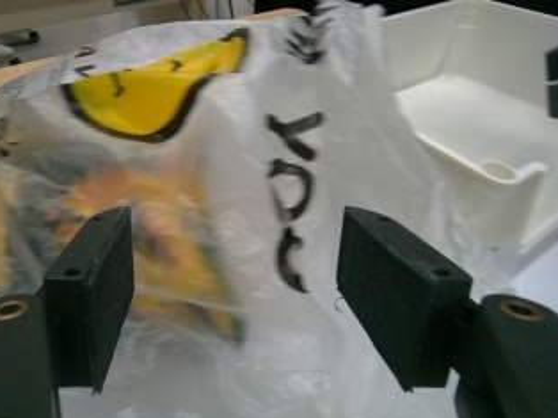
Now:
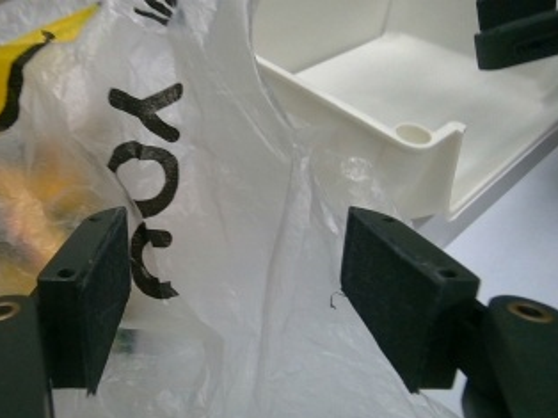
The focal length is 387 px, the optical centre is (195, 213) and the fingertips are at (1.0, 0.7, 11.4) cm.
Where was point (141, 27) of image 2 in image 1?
[293, 65]
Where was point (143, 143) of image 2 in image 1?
[286, 160]
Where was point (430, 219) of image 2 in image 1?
[501, 249]
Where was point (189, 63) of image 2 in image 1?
[334, 96]
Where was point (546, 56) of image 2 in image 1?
out of view
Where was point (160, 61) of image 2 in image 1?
[304, 93]
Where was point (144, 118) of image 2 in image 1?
[287, 140]
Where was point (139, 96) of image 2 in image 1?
[285, 121]
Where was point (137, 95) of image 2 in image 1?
[283, 120]
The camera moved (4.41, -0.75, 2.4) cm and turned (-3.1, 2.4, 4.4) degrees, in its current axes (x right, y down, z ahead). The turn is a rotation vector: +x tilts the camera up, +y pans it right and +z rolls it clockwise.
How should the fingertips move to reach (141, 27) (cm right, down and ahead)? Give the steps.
In image 1: (293, 65)
Lens distortion: small
Without the rotation = (293, 65) rotated by (3.1, -2.4, -4.4) degrees = (265, 35)
Parallax in x = 265 − 141 = 124 px
Pixels from centre = 265 − 195 = 70 px
Depth = (focal length × move right − pixels from centre × move ahead) / parallax = (387 × 4.41 − 70 × 2.4) / 124 = (1706.67 − 168) / 124 = 1538.67 / 124 = 12.4 cm
Right of the camera = (x − centre x) × depth / focal length = (141 − 195) × 12.4 / 387 = -1.7 cm
Down from the camera = (y − centre y) × depth / focal length = (27 − 213) × 12.4 / 387 = -6.0 cm
Offset = (right, down, depth) − fingertips = (-1.7, -6.0, 12.4) − (1.0, 0.7, 11.4) = (-2.7, -6.7, 1.0) cm
Between the fingers? no
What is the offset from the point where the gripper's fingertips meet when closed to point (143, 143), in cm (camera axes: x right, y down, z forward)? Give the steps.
In image 1: (286, 160)
Lens distortion: small
Without the rotation = (286, 160) rotated by (3.1, -2.4, -4.4) degrees = (265, 133)
Parallax in x = 265 − 143 = 122 px
Pixels from centre = 265 − 195 = 70 px
Depth = (focal length × move right − pixels from centre × move ahead) / parallax = (387 × 4.41 − 70 × 2.4) / 122 = (1706.67 − 168) / 122 = 1538.67 / 122 = 12.6 cm
Right of the camera = (x − centre x) × depth / focal length = (143 − 195) × 12.6 / 387 = -1.7 cm
Down from the camera = (y − centre y) × depth / focal length = (143 − 213) × 12.6 / 387 = -2.3 cm
Offset = (right, down, depth) − fingertips = (-1.7, -2.3, 12.6) − (1.0, 0.7, 11.4) = (-2.7, -3.0, 1.2) cm
Between the fingers? no
